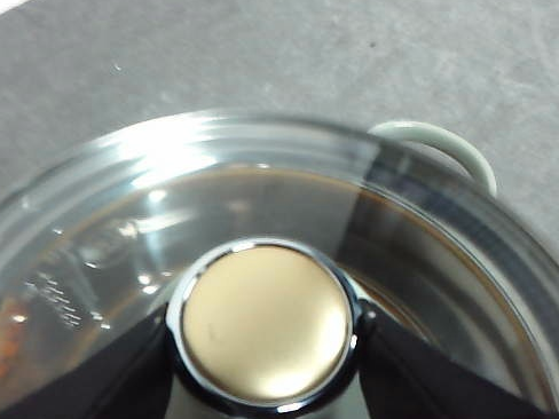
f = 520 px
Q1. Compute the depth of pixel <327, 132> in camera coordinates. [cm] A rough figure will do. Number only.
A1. 23

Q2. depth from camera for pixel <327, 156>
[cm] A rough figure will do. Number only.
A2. 24

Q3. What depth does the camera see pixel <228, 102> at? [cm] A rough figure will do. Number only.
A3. 43

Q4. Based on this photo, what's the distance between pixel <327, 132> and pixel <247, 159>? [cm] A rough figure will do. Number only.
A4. 4

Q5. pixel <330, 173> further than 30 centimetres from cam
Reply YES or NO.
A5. NO

